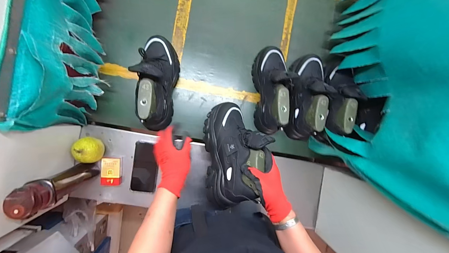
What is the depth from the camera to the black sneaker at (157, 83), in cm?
61.6
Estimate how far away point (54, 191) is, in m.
0.48
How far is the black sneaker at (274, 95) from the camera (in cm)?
66.1
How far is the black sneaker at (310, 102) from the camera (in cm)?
68.0
